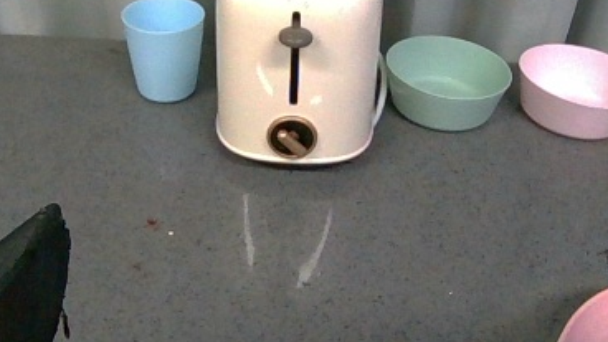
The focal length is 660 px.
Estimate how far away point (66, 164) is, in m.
0.56
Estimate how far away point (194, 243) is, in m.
0.48
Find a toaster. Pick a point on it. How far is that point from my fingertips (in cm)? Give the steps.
Where the fingertips would meet: at (336, 229), depth ≈ 10.2 cm
Toaster: at (299, 23), depth ≈ 47.5 cm
Ahead = object depth − fingertip depth = 47.5 − 10.2 = 37.3 cm
Right of the fingertips ≈ 0.6 cm
Down from the fingertips ≈ -6.9 cm
Total distance = √(ahead² + right² + down²) = √(37.3² + 0.6² + (-6.9)²) = 37.9 cm
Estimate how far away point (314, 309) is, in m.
0.44
